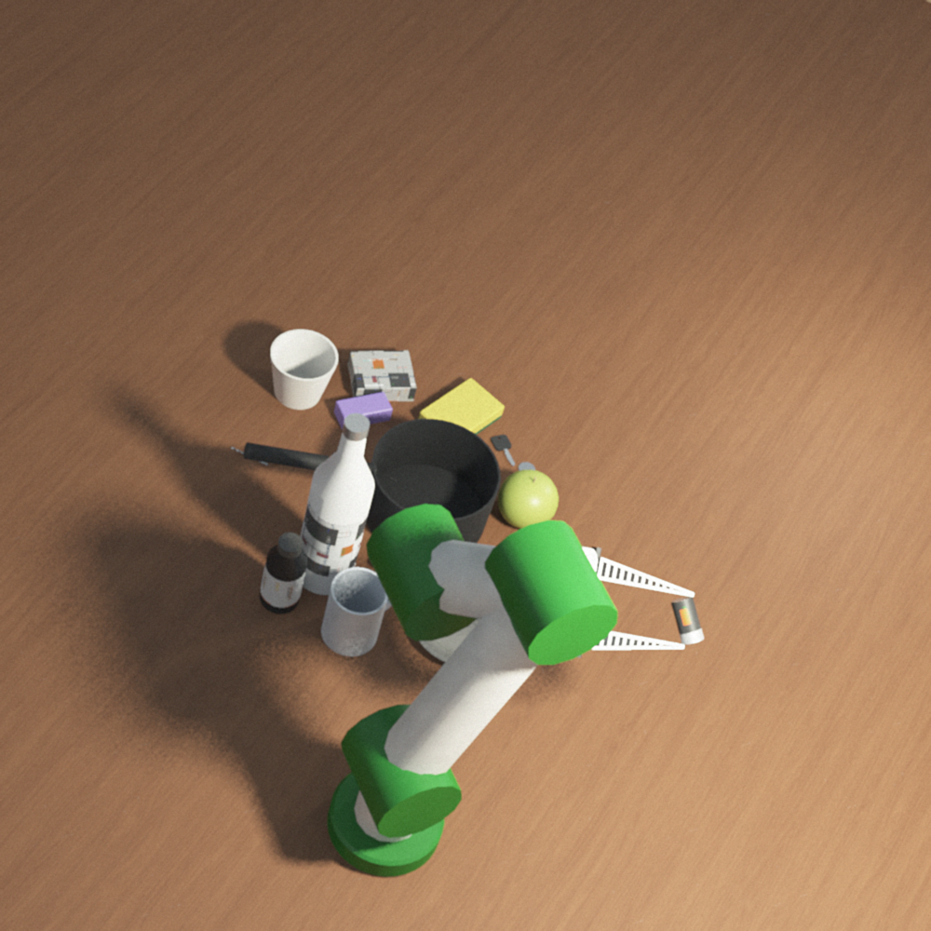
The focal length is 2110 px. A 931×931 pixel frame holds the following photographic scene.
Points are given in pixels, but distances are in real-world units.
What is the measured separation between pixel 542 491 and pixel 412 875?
566 mm

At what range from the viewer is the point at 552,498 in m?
2.793

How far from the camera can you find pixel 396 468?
2.851 m

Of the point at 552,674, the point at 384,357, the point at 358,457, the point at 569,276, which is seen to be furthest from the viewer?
the point at 569,276

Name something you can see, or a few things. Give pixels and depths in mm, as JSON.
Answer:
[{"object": "sponge", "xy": [465, 407], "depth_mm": 2915}, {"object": "mug", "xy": [354, 612], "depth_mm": 2584}]

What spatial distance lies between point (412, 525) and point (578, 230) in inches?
39.77

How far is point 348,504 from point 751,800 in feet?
2.047

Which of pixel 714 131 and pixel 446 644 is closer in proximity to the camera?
pixel 446 644

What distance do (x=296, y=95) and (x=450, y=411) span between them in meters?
0.674

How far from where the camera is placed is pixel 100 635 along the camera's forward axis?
8.544 ft

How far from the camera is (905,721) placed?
2.749 metres

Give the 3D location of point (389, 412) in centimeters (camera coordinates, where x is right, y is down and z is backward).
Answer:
(-10.4, -7.2, -289.2)

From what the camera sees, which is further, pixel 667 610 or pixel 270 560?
pixel 667 610

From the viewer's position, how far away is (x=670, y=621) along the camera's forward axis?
2.781 m

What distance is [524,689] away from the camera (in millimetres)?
2671

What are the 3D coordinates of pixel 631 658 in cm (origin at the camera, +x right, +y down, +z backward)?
(21.5, 25.0, -273.1)

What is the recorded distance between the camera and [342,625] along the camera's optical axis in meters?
2.607

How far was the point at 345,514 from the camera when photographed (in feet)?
8.446
